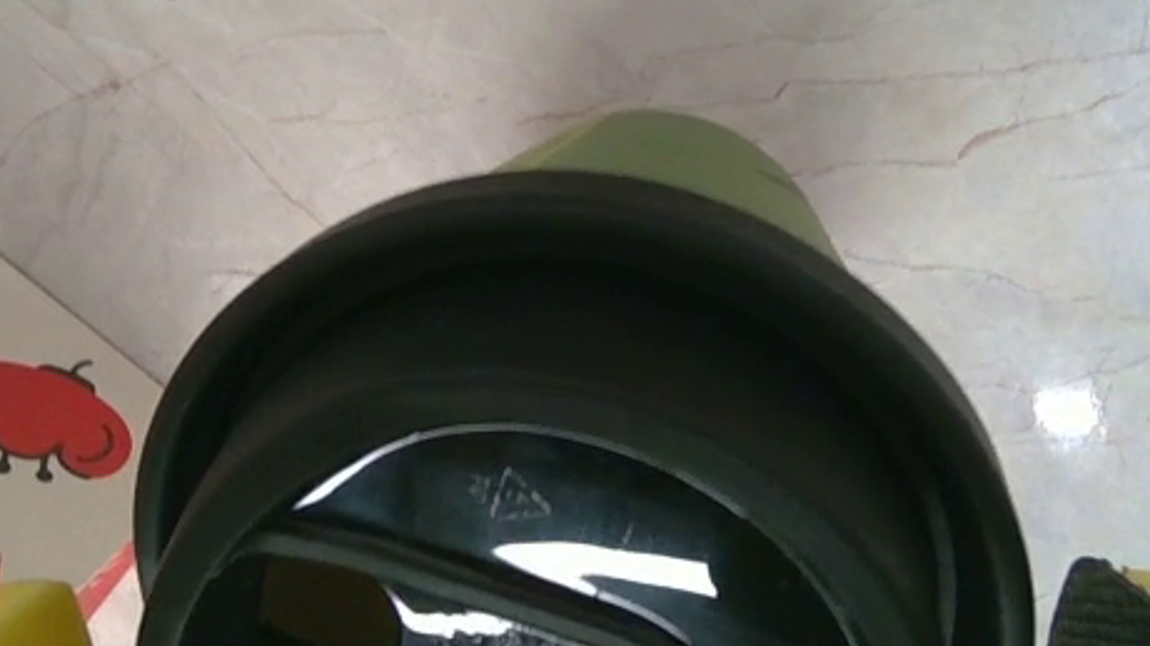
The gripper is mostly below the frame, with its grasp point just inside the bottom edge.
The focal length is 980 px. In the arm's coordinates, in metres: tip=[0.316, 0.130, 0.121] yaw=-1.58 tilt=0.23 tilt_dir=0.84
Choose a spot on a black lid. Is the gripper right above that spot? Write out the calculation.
Black lid: at (572, 530)
Where the gripper would land: (575, 627)
Gap right in the picture ≈ 0.002 m
Gap up in the picture ≈ 0.016 m
Picture right, in the arm's axes = (cos(yaw), sin(yaw)) = (cos(-1.58), sin(-1.58)) = (-0.009, -1.000)
Picture up, in the arm's axes = (-sin(yaw), cos(yaw)) = (1.000, -0.009)
Move = gap right · picture right + gap up · picture up = 0.002 · (-0.009, -1.000) + 0.016 · (1.000, -0.009) = (0.016, -0.002) m
Goal = tip + move = (0.316, 0.130) + (0.016, -0.002) = (0.332, 0.128) m
Length of the move = √(0.016² + (-0.002)²) = 0.016 m
Lined up (within 0.02 m)? 0.016 < 0.02, so yes
